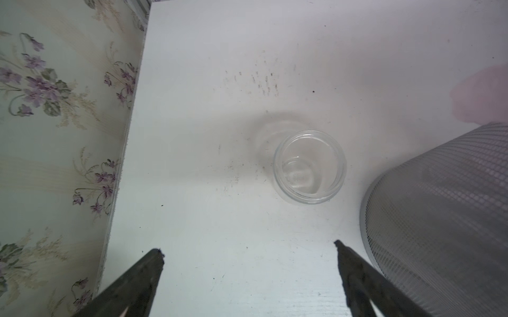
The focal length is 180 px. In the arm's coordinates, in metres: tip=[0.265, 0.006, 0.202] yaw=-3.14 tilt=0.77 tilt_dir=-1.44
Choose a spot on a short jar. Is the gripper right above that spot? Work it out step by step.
Short jar: at (309, 167)
Where the gripper would land: (266, 228)
Error right in the picture ≈ 0.075 m
Error up in the picture ≈ 0.091 m
Picture right, in the arm's axes = (cos(yaw), sin(yaw)) = (cos(-3.14), sin(-3.14)) = (-1.000, -0.002)
Picture up, in the arm's axes = (-sin(yaw), cos(yaw)) = (0.002, -1.000)
Move = error right × picture right + error up × picture up = 0.075 × (-1.000, -0.002) + 0.091 × (0.002, -1.000) = (-0.075, -0.091) m
Target = tip + move = (0.265, 0.006) + (-0.075, -0.091) = (0.190, -0.085) m
Length of the move = √((-0.075)² + (-0.091)²) = 0.118 m
Lined up (within 0.02 m)? 0.118 ≥ 0.02, so no
